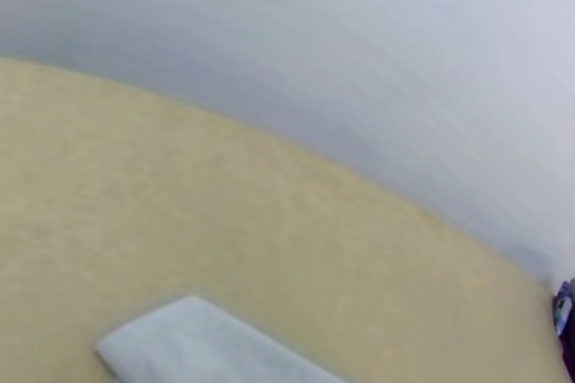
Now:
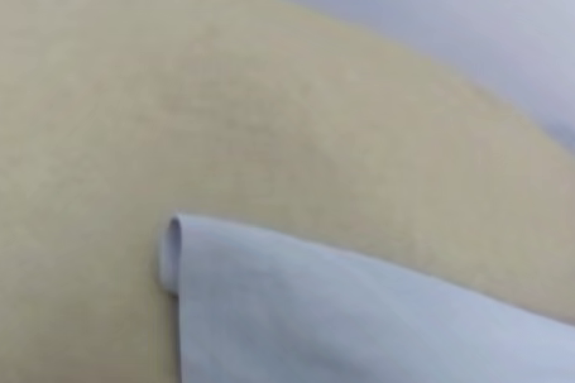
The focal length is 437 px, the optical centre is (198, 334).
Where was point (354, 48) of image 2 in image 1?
[319, 177]
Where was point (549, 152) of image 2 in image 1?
[487, 265]
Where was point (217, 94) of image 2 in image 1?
[213, 203]
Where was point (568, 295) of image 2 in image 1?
[481, 375]
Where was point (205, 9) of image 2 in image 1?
[215, 140]
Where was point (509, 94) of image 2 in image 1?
[464, 217]
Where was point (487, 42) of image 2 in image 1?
[443, 172]
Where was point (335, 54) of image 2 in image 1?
[303, 182]
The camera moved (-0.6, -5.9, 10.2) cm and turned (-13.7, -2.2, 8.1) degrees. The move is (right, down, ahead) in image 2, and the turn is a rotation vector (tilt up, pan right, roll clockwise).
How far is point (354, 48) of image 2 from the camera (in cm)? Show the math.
Match in image 1: (319, 177)
Lens distortion: too large to triangulate
Depth ~ 25.4 cm
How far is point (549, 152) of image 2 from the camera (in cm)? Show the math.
Match in image 1: (487, 265)
Lens distortion: too large to triangulate
Depth ~ 34.4 cm
